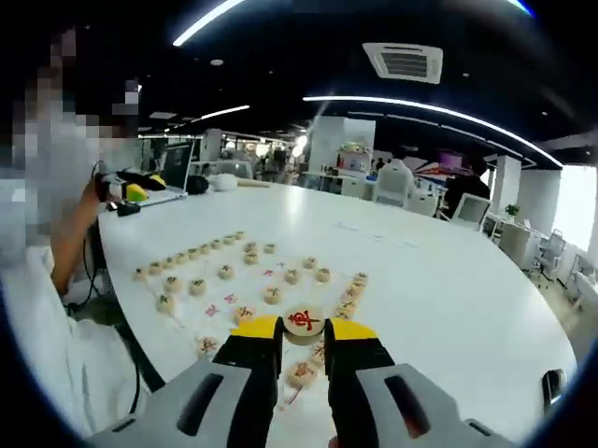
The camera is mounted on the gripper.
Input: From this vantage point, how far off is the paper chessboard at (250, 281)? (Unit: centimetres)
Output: 28.9
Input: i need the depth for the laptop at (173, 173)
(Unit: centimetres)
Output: 79.0
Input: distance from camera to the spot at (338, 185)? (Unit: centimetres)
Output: 364.5
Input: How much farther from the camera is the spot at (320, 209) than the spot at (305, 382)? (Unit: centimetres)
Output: 64.8
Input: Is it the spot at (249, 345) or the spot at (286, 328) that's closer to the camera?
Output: spot at (249, 345)
